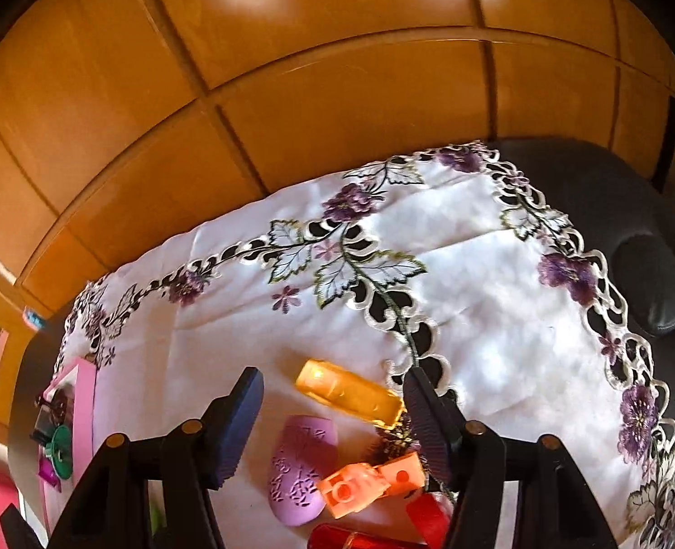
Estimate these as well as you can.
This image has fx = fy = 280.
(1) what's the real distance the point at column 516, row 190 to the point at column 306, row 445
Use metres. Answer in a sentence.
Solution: My estimate is 0.304 m.
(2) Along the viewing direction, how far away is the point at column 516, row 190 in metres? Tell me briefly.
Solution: Looks like 0.245 m.
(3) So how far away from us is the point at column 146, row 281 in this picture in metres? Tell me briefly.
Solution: Roughly 0.331 m.
